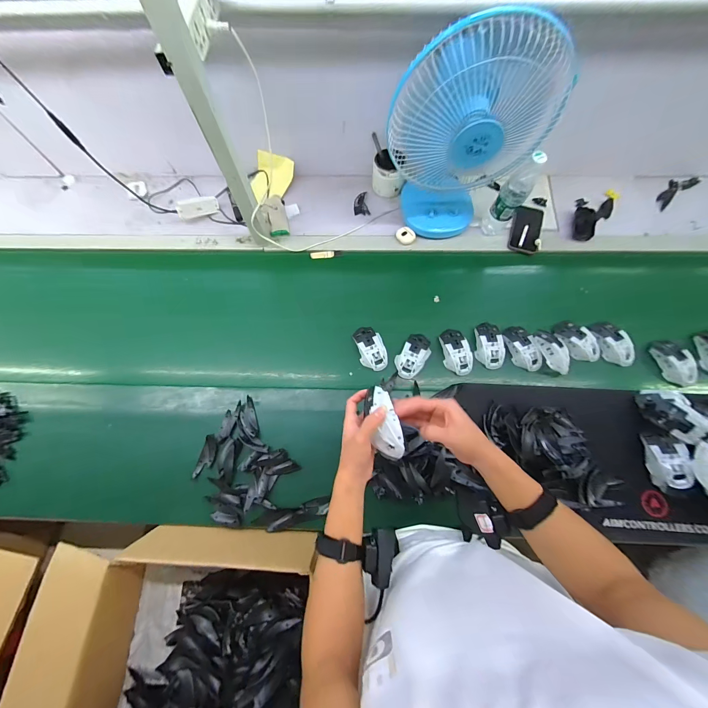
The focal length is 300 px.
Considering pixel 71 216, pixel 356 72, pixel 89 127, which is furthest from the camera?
pixel 71 216

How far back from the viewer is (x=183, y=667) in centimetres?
56.8

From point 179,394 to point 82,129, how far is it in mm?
835

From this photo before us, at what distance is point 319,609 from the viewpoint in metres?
0.37

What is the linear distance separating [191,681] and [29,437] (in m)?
0.64

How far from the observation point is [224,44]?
0.64 meters

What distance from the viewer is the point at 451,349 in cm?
72.5

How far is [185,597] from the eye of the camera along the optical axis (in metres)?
0.62

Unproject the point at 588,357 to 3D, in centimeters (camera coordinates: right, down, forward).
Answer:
(57.6, 0.9, 74.4)

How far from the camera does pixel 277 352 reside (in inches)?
33.13

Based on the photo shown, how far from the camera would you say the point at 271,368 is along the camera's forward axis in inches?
33.11

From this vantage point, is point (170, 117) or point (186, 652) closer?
point (186, 652)

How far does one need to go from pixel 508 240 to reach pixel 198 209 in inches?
35.56

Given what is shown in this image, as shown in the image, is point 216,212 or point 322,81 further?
point 216,212

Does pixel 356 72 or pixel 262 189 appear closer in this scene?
pixel 356 72

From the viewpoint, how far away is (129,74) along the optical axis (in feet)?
2.60

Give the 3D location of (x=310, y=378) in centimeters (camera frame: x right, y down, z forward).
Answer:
(-10.8, 6.0, 75.1)

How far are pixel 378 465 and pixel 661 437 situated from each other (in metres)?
0.64

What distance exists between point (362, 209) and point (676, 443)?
958 mm

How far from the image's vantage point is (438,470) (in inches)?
25.44

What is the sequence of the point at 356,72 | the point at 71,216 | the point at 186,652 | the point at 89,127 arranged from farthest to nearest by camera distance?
the point at 71,216 → the point at 89,127 → the point at 356,72 → the point at 186,652

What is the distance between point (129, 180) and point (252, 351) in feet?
2.41

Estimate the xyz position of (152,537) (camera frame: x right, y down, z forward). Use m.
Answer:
(-0.428, 0.388, 0.642)
